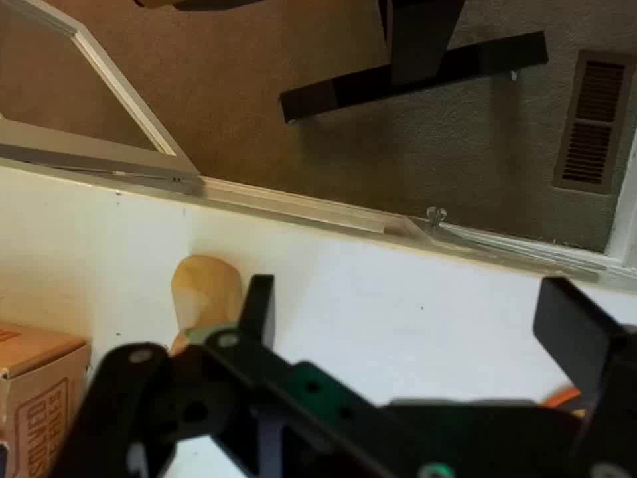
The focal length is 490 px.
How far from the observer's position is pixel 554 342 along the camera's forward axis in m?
0.150

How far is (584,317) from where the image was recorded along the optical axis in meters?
0.133

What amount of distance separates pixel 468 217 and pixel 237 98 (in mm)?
647

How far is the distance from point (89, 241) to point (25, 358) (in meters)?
0.061

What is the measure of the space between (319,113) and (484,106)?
391 millimetres

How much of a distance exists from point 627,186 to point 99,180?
118.1cm

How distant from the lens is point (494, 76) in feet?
3.771

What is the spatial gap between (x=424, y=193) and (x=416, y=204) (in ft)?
0.108

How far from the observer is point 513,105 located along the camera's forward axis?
1.150 metres

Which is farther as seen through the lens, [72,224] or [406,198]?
[406,198]

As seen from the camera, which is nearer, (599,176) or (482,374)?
(482,374)

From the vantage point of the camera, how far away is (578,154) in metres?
1.141

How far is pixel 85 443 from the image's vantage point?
8.3 cm

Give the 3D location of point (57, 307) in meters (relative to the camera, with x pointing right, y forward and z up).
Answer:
(-0.131, 0.243, -0.034)

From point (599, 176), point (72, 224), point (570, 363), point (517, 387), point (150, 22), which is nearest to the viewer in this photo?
point (570, 363)

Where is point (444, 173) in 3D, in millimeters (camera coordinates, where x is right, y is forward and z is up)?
(305, 1185, 159)

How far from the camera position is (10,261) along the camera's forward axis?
0.244 m

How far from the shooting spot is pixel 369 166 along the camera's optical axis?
1.208 metres

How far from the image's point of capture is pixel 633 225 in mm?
1025

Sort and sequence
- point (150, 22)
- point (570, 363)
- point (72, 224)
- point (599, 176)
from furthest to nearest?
point (150, 22) → point (599, 176) → point (72, 224) → point (570, 363)

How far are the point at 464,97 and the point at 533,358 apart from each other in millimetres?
1057

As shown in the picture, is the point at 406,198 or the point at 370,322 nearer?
the point at 370,322

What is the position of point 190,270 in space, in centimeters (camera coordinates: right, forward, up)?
(-5.7, 21.6, -1.4)
